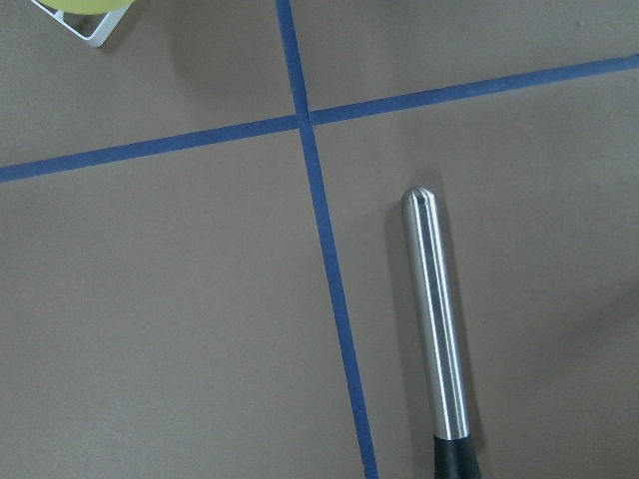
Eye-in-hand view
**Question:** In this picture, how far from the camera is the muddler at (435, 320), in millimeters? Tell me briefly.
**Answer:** I'd estimate 318 mm.

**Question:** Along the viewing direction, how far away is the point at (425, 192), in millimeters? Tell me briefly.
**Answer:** Approximately 314 mm.

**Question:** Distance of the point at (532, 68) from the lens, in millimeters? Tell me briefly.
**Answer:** The depth is 329 mm.

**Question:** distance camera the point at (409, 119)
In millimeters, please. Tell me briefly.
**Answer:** Roughly 327 mm.

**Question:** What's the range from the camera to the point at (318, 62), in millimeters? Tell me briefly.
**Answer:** I'd say 321 mm.

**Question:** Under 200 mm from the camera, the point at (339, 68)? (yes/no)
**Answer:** no

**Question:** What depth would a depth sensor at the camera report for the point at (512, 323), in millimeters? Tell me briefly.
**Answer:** Approximately 339 mm.

